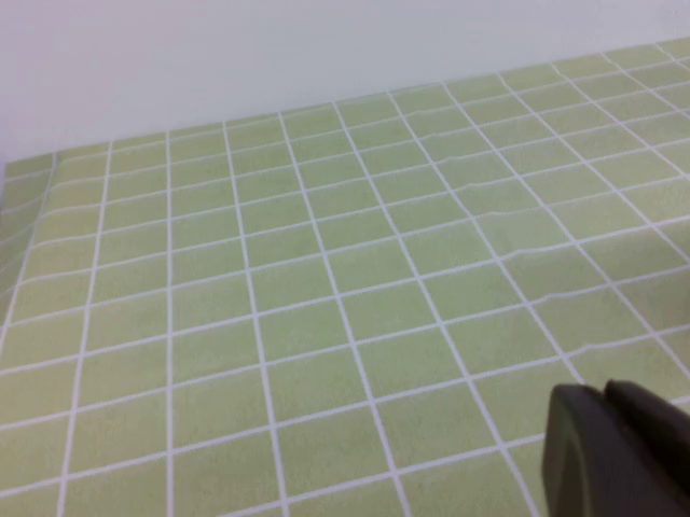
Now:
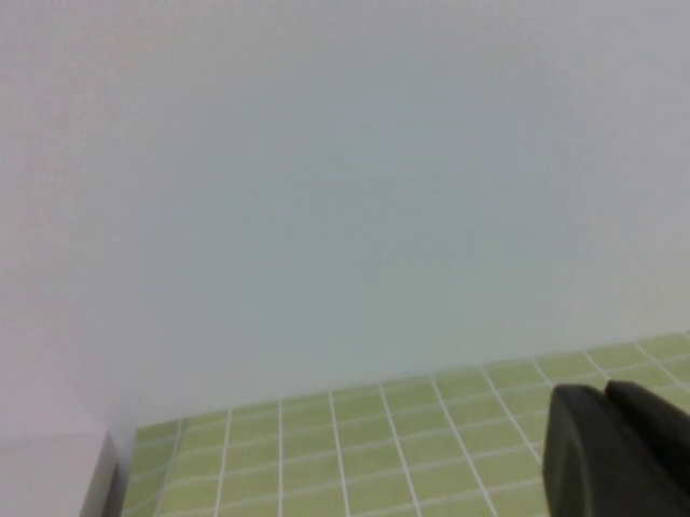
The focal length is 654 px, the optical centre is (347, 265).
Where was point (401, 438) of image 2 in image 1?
[300, 166]
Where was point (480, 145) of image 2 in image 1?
out of view
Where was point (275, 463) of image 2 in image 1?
[163, 193]
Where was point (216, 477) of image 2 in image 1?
[97, 208]
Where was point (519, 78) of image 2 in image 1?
out of view
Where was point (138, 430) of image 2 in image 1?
[6, 163]
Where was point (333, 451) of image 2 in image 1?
[227, 180]
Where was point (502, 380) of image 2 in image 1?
[410, 106]
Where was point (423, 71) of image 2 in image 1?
out of view
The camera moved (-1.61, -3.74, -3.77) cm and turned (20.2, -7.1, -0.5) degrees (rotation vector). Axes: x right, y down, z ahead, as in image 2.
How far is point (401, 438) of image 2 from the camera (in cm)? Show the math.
In image 1: (300, 166)
Lens distortion: small
Corrected for the turn = (300, 166) rotated by (-20.2, 7.1, 0.5) degrees = (382, 399)
Disparity in y = 399 - 438 = -39 px
Pixels from centre = 399 - 265 = 134 px
Depth = (focal length * move down - pixels from centre * move ahead) / disparity = (654 * (-3.74) - 134 * (-3.77)) / (-39) = (-2445.96 - (-505.18)) / (-39) = -1940.78 / (-39) = 49.8 cm
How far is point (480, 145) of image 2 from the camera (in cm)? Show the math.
In image 1: out of view, so can't triangulate
Depth: about 50.4 cm
